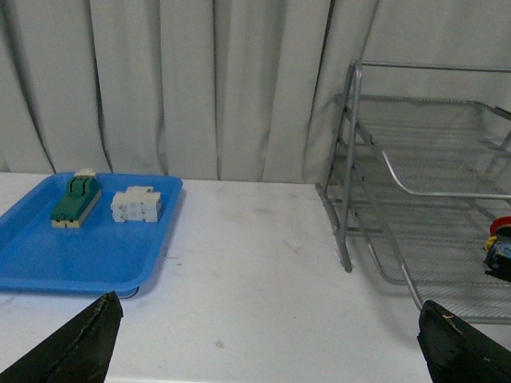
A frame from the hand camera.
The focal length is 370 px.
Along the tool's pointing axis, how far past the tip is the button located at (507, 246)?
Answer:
9.3 in
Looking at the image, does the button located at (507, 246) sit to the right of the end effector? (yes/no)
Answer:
Yes
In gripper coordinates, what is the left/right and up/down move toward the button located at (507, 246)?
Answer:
Right 10.9 in and down 5.7 in
